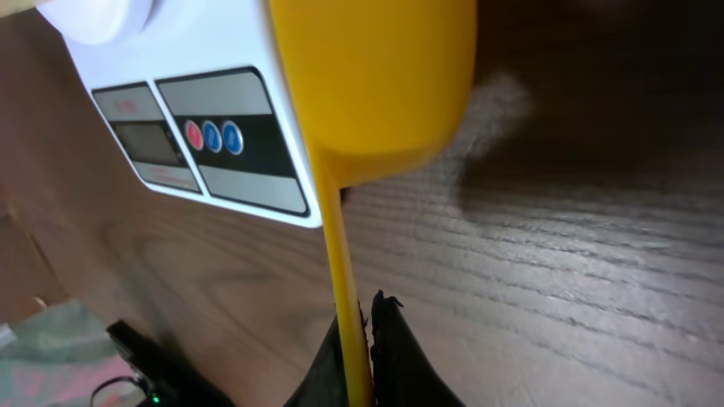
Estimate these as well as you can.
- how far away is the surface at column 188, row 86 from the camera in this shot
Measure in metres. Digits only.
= 0.136
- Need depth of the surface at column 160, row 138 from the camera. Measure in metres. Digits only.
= 0.172
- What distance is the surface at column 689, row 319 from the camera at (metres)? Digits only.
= 0.088
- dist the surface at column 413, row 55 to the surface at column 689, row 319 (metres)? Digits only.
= 0.091
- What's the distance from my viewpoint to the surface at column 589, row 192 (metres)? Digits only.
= 0.090
